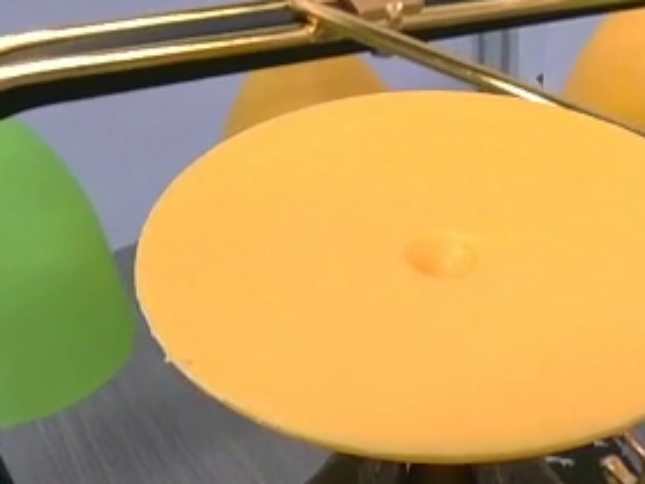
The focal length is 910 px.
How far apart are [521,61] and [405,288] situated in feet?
2.360

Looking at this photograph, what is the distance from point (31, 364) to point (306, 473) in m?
0.199

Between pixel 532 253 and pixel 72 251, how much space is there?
0.740 feet

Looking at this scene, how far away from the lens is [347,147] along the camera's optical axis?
128 mm

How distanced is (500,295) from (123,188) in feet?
1.994

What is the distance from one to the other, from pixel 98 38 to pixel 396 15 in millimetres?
64

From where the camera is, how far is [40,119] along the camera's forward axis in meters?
0.638

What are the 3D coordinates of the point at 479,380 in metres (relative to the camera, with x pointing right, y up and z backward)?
(0.016, -0.014, -0.092)

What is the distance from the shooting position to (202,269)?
10.7 centimetres

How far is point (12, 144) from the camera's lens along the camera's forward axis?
0.299 metres

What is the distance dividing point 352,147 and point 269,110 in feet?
0.598

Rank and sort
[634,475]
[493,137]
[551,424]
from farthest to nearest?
[634,475], [493,137], [551,424]

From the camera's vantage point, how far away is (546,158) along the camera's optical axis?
4.88 inches

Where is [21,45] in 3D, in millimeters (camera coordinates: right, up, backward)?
(-63, 41, -207)

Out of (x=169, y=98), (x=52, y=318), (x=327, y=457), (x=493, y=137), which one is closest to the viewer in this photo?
(x=493, y=137)

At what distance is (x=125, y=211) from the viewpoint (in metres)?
0.694

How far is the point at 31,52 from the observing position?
0.671 feet

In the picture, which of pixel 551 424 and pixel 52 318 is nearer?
pixel 551 424

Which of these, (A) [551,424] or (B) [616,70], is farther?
(B) [616,70]

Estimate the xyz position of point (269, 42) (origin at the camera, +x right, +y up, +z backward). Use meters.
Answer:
(-0.011, 0.043, -0.204)

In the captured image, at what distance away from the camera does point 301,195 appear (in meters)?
0.119

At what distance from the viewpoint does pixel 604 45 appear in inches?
13.91

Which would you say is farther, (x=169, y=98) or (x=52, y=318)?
(x=169, y=98)
